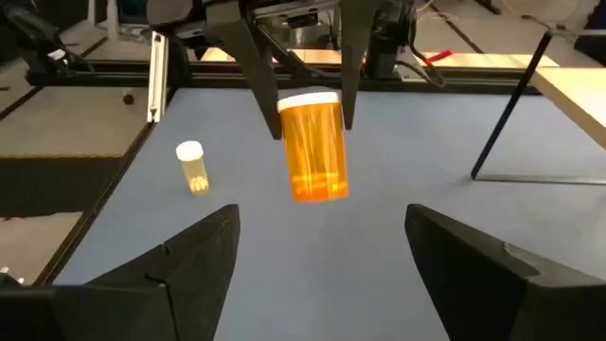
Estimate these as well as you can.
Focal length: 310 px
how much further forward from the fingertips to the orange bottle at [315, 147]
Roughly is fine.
3in.
